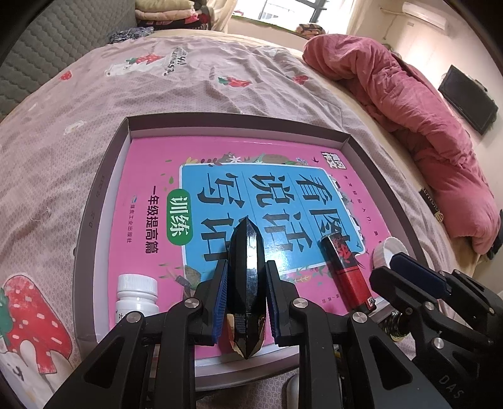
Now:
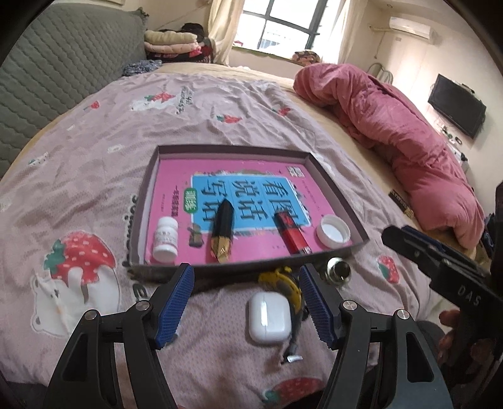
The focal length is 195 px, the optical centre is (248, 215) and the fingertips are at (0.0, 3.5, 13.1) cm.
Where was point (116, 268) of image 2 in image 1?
[73, 356]
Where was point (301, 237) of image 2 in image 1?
[362, 280]
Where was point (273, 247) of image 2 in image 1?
[324, 301]
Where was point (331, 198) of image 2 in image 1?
[381, 202]
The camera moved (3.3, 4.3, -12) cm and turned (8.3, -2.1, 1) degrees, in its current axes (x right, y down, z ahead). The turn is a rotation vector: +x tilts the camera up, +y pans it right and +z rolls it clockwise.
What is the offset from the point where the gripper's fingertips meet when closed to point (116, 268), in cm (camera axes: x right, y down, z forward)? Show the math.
Same point in image 1: (73, 356)
Lens distortion: too large to triangulate
Depth ≈ 16.8 cm
Right of the camera ≈ -14.1 cm
Down from the camera ≈ 5.7 cm
Offset = (right, down, depth) - fingertips = (-14.1, 5.7, 16.8) - (0.0, 3.5, 13.1) = (-14.1, 2.2, 3.7) cm
Between the fingers? no
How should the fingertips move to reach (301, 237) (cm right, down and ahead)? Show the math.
Same point in image 1: (362, 280)
Lens distortion: too large to triangulate
Depth ≈ 24.4 cm
Right of the camera ≈ 6.9 cm
Down from the camera ≈ 2.8 cm
Offset = (right, down, depth) - fingertips = (6.9, 2.8, 24.4) - (0.0, 3.5, 13.1) = (6.9, -0.7, 11.3) cm
Between the fingers? no
